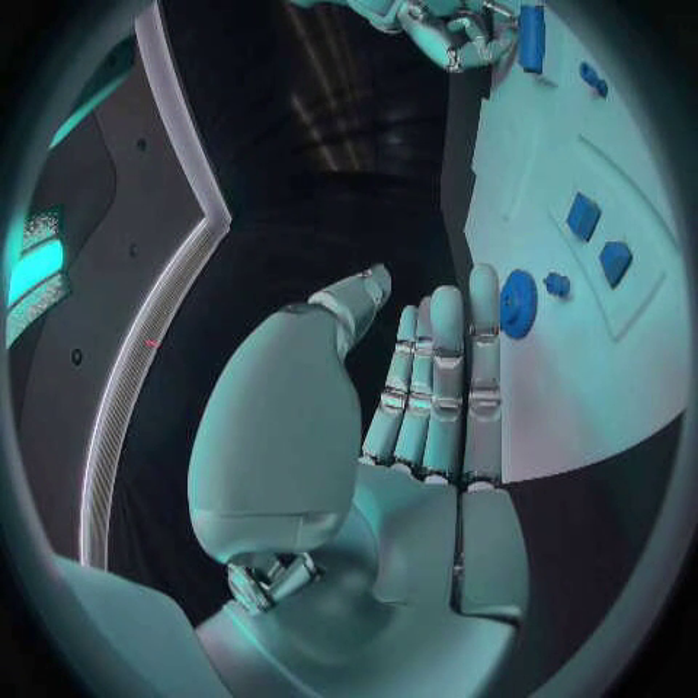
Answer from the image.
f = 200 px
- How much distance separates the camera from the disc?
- Looks like 15.5 centimeters.
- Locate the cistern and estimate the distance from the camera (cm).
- The camera can't see the cistern from here.
